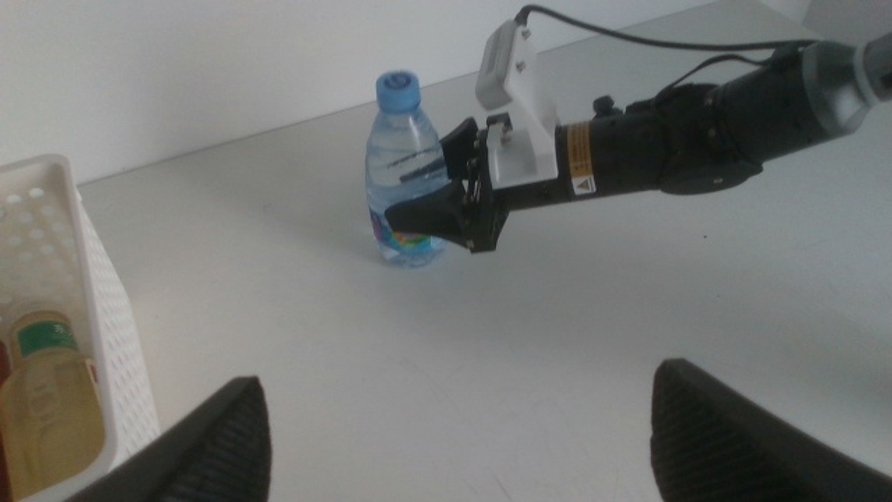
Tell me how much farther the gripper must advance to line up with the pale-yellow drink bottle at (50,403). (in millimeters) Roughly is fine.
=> 221
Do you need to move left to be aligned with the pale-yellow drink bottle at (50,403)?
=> yes
